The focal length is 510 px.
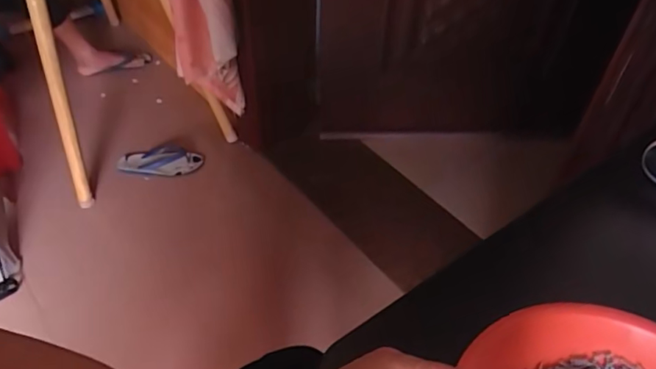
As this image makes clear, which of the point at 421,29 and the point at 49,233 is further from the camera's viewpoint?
the point at 49,233

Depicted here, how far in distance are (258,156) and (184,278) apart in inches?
16.76

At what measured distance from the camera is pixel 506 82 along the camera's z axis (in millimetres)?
1531

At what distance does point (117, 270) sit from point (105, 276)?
0.111 feet

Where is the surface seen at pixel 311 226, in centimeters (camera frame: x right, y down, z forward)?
(-4.8, 12.2, 146.9)

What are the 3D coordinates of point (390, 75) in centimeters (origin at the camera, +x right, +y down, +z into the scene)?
(18.8, -33.1, 154.7)

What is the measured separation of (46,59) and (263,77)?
1.897 ft

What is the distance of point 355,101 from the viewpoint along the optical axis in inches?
64.29

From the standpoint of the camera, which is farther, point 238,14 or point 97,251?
point 97,251

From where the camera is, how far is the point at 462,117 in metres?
1.653

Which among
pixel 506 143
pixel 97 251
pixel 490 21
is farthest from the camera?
pixel 506 143

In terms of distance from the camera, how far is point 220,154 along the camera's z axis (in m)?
1.638

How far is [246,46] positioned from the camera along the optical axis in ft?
4.556

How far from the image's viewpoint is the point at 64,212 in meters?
1.526

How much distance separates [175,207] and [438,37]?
0.900 m

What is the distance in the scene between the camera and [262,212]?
4.921 ft

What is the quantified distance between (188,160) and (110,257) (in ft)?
1.183

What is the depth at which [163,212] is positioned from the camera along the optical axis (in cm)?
151.3

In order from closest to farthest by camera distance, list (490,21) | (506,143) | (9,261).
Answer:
(9,261) < (490,21) < (506,143)

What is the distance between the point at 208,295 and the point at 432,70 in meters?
0.930

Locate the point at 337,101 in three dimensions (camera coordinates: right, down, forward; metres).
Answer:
(0.029, -0.267, 1.631)

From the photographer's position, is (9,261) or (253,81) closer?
(9,261)

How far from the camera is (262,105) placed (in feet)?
5.225
